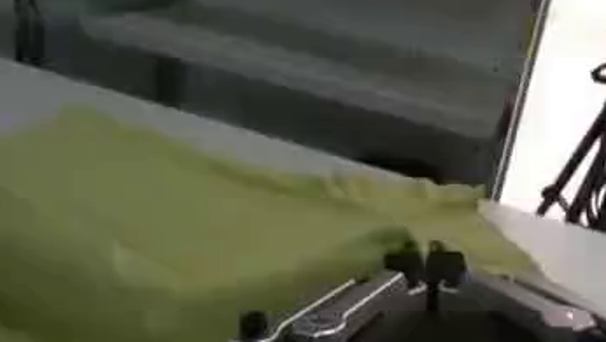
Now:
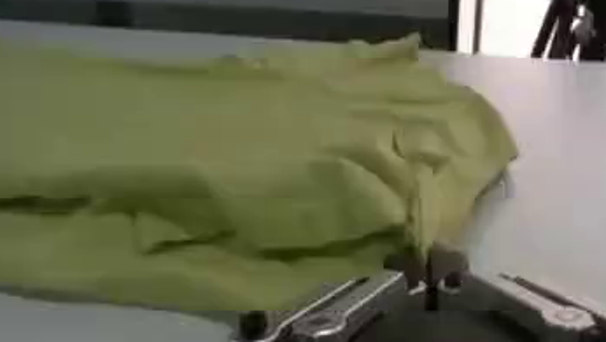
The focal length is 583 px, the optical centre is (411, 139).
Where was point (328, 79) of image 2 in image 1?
[400, 220]
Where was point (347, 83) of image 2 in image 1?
[417, 227]
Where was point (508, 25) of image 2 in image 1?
[540, 146]
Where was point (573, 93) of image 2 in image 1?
out of view
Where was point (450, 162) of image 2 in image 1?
hidden
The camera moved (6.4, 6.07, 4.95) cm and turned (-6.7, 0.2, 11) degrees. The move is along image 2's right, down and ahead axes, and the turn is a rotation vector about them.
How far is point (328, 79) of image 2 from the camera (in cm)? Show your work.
In image 1: (400, 220)
Lens distortion: small
Corrected for the turn = (400, 220) rotated by (6.7, -0.2, -11) degrees = (407, 153)
Disparity in x = 407 - 328 = 79 px
Pixels from centre = 407 - 411 = -4 px
Depth = (focal length · move right - pixels from centre · move ahead) / disparity = (583 · 6.4 - (-4) · 4.95) / 79 = (3731.2 - (-19.8)) / 79 = 3751 / 79 = 47.5 cm
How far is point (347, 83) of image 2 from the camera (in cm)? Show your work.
In image 1: (417, 227)
Lens distortion: small
Corrected for the turn = (417, 227) rotated by (6.7, -0.2, -11) degrees = (425, 156)
Disparity in x = 425 - 347 = 78 px
Pixels from centre = 425 - 411 = 14 px
Depth = (focal length · move right - pixels from centre · move ahead) / disparity = (583 · 6.4 - 14 · 4.95) / 78 = (3731.2 - 69.3) / 78 = 3661.9 / 78 = 46.9 cm
